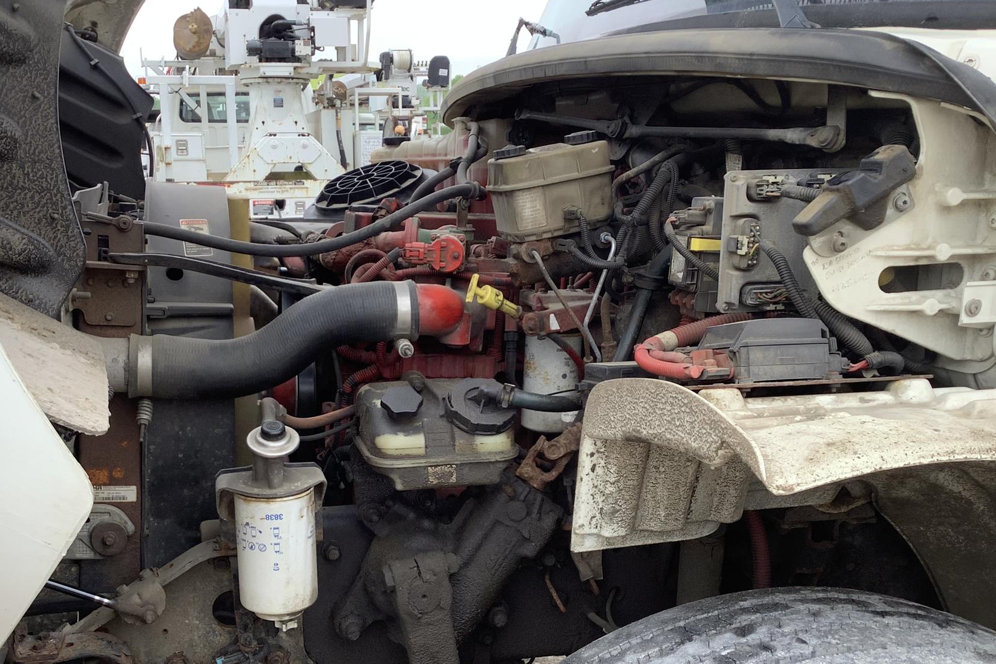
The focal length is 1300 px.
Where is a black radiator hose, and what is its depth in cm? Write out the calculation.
Pixel: (273, 343)
Opposite edges: (128, 384), (460, 309)
Size in the image = √((460 − 128)² + (384 − 309)²) = 340 px
Actual size ≈ 59.9 cm
Depth = focal length × actual size / size in the image = 1300 × 59.9 / 340 = 229.0 cm
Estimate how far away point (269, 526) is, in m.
2.150
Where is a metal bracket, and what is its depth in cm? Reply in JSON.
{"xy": [81, 650], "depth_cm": 219.9}
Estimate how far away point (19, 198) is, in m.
1.932
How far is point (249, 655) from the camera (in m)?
2.348
